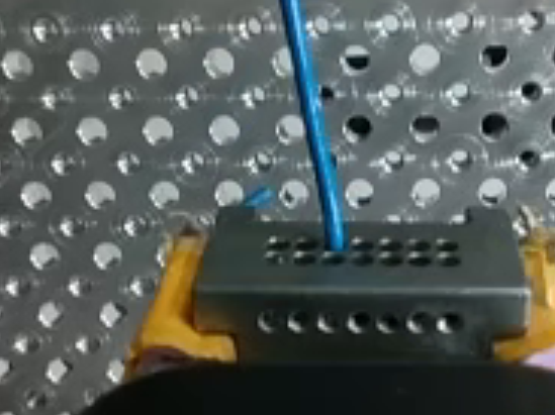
> Range to the grey connector at pixel (356, 283)? [centimetres] Digits only.
11.7
> What's the camera depth reading for the surface at (7, 249)? [centimetres] Digits only.
30.4
> Work out whether the surface at (507, 304) or the surface at (110, 74) is the more distant one.
surface at (110, 74)
> Is the distance from the camera to the surface at (410, 246) greater than the distance to the surface at (83, 207)?
no
